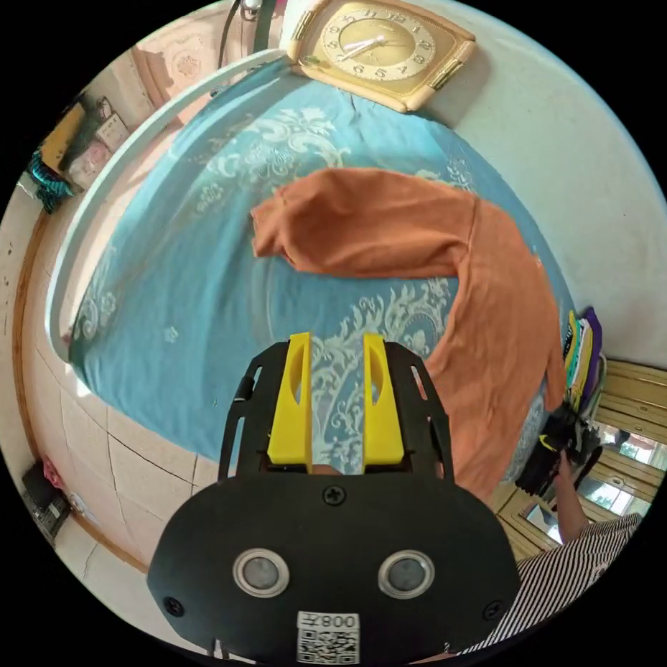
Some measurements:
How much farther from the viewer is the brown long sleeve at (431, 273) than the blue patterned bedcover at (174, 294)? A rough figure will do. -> 0.12m behind.
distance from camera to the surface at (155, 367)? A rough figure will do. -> The depth is 0.28m.
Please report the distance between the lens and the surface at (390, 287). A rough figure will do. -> It's 0.39m away.
